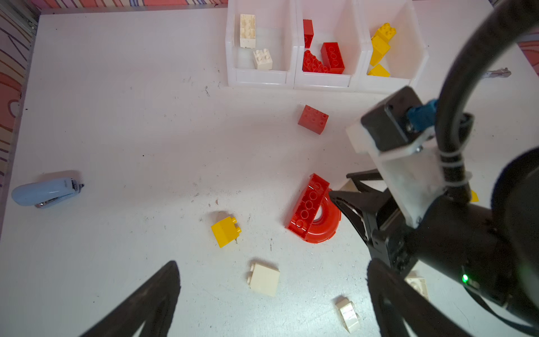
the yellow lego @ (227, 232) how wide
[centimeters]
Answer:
3.2 centimeters.
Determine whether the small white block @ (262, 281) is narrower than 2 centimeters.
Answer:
No.
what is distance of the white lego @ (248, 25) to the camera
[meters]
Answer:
0.388 meters.
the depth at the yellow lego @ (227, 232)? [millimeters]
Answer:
273 millimeters.
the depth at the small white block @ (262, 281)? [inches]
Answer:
10.6 inches.
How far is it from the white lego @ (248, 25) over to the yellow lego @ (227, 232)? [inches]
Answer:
14.9 inches.
